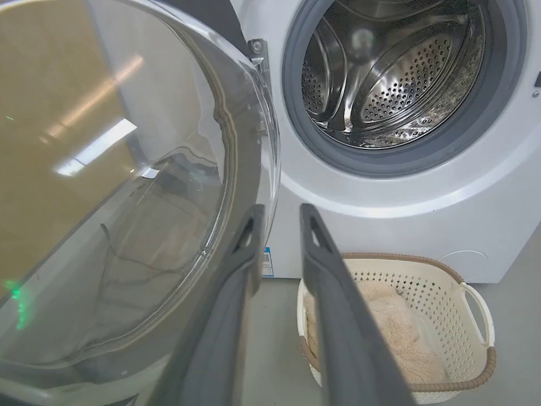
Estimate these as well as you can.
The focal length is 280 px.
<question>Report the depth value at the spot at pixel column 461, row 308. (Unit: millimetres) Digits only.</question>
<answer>461</answer>
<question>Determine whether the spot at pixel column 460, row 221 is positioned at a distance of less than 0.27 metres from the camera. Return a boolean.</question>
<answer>False</answer>
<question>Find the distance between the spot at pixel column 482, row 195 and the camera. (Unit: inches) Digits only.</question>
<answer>17.7</answer>
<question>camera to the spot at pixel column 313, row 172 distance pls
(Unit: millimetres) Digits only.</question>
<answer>495</answer>
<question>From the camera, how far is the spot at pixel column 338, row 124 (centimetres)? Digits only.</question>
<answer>80.3</answer>
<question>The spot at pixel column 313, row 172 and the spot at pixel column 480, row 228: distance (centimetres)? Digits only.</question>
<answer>33.8</answer>
